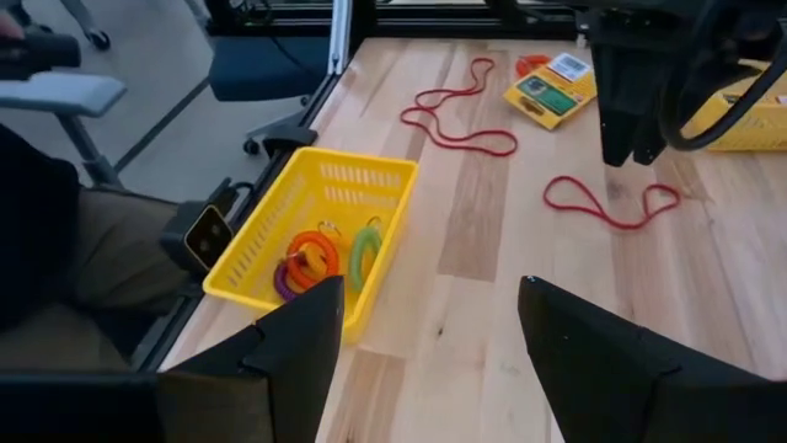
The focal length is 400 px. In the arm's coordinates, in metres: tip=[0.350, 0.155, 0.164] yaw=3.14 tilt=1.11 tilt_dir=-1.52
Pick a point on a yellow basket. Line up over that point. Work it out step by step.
Yellow basket: at (321, 185)
Spot straight below the gripper: below the image
Offset right in the image ≈ -0.094 m
Offset up in the image ≈ 0.216 m
Image right, in the arm's axes = (cos(yaw), sin(yaw)) = (cos(3.14), sin(3.14)) = (-1.000, 0.002)
Image up, in the arm's axes = (-sin(yaw), cos(yaw)) = (-0.002, -1.000)
Move = offset right * image right + offset up * image up = -0.094 * (-1.000, 0.002) + 0.216 * (-0.002, -1.000) = (0.094, -0.216) m
New position = tip + move = (0.350, 0.155) + (0.094, -0.216) = (0.444, -0.061) m
Length of the move = sqrt(0.094^2 + (-0.216)^2) = 0.236 m
Lined up already (within 0.02 m)? 0.236 >= 0.02, so no
